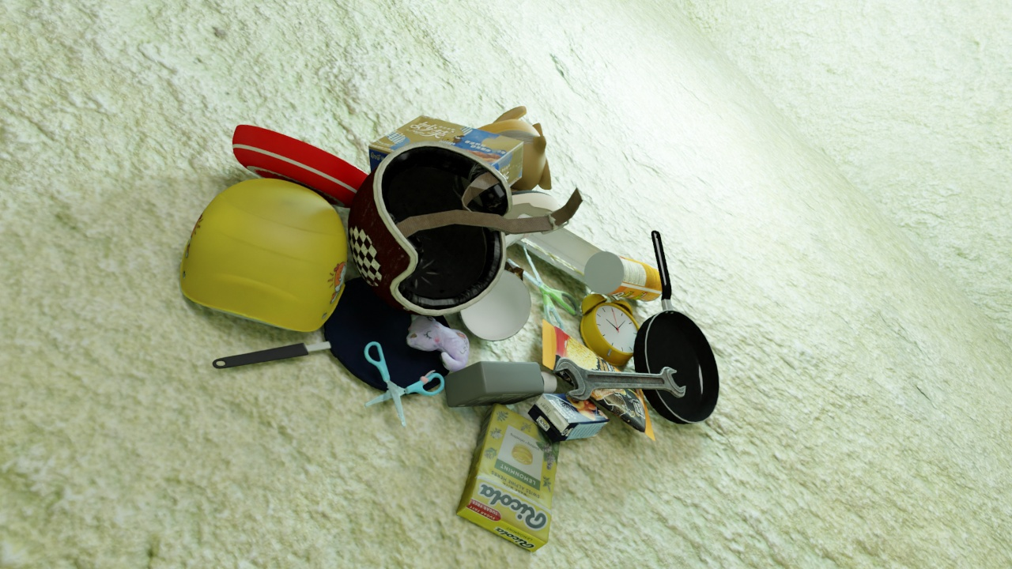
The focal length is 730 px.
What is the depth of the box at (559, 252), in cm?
134.1
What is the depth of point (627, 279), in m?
1.300
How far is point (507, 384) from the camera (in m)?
1.023
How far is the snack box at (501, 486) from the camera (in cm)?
98.4
